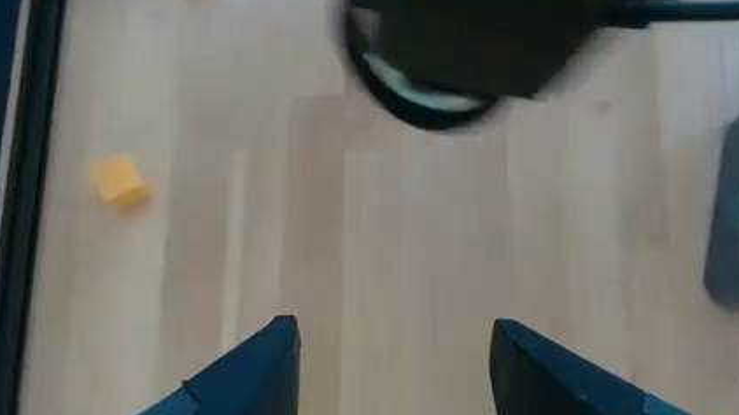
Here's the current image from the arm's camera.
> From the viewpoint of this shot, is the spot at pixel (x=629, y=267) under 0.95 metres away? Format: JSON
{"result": true}
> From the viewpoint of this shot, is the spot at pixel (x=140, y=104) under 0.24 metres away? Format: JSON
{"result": false}
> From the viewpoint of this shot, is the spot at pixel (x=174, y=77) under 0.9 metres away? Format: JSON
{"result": true}
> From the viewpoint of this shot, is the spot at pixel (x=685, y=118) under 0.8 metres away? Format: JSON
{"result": true}
